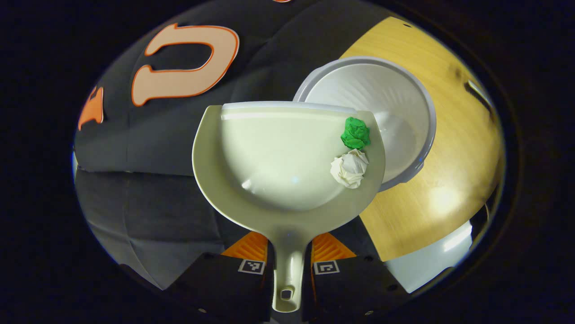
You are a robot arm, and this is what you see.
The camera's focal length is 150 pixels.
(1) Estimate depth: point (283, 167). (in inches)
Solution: 5.9 inches.
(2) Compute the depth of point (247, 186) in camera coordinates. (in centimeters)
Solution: 14.7 centimeters.
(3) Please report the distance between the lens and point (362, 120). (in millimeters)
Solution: 145 millimeters.
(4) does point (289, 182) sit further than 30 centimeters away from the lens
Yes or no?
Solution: No.
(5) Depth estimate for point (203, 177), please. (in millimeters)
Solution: 120 millimeters.
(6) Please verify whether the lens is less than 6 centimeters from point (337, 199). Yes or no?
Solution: No.
